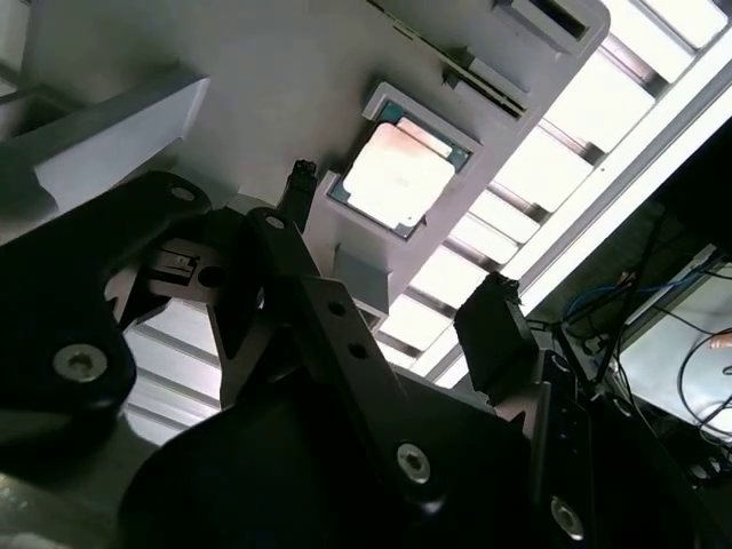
Please determine how far apart the cpu located at x=398, y=178 and the surface at x=109, y=483 are. Reply in plain English.

Straight-line distance, the cpu located at x=398, y=178 to the surface at x=109, y=483: 7.2 inches.

Please determine how far apart the surface at x=507, y=161 and the surface at x=213, y=106 are. Reply in plain English.

Straight-line distance, the surface at x=507, y=161 to the surface at x=213, y=106: 5.7 inches.

Please determine how far apart the surface at x=299, y=300 and the surface at x=277, y=133 are. Reply in plain English.

Straight-line distance, the surface at x=299, y=300 to the surface at x=277, y=133: 6.2 inches.

Please determine how far apart the surface at x=289, y=420 and the surface at x=516, y=367 are. Reply in plain English.

Straight-line distance, the surface at x=289, y=420 to the surface at x=516, y=367: 3.0 inches.

Tell me the distance from the viewpoint to the surface at x=299, y=300. Answer in a sentence.

The range from the camera to the surface at x=299, y=300 is 3.4 inches.

Range to the cpu located at x=398, y=178? Answer in a sentence.

The photo places the cpu located at x=398, y=178 at a depth of 8.5 inches.

